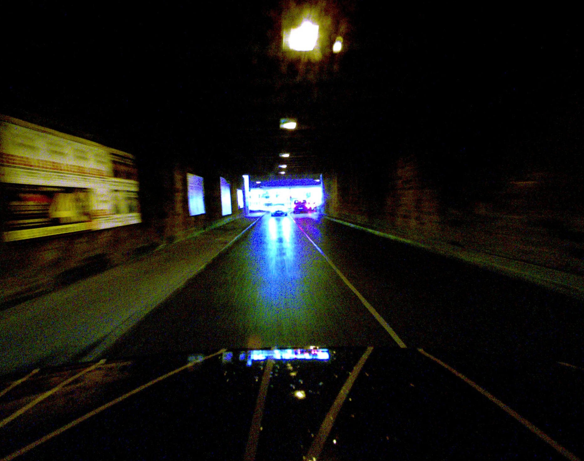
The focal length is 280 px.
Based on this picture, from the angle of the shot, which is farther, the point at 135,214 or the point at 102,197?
the point at 135,214

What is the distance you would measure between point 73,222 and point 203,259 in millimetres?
3381

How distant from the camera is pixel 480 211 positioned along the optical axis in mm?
7150

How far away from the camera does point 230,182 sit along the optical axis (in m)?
21.9

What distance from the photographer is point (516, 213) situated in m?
6.15

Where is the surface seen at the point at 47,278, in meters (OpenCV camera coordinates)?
(-3.91, 0.77, 4.40)

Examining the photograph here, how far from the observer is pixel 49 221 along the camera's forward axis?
14.5 feet

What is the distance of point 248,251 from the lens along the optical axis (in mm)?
9875

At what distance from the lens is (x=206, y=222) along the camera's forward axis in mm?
14240

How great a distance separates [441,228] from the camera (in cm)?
892

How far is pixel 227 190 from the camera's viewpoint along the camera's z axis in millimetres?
20036

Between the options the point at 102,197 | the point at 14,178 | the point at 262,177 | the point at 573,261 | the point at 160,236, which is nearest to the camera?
the point at 14,178

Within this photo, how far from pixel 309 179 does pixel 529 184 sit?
35041 mm

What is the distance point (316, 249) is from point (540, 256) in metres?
5.57

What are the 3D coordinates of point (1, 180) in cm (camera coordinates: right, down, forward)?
(-397, -68, 361)

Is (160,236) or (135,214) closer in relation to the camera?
(135,214)

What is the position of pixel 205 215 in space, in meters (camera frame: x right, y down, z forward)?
(-4.38, -0.74, 14.16)

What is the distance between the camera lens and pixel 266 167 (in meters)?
24.4

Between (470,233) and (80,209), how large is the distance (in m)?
8.90

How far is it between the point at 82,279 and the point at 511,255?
8.62 metres

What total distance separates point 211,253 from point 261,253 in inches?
64.3

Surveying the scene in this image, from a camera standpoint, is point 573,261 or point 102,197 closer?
point 573,261

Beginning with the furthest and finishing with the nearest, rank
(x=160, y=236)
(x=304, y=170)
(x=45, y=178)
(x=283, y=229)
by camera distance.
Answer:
(x=304, y=170) → (x=283, y=229) → (x=160, y=236) → (x=45, y=178)
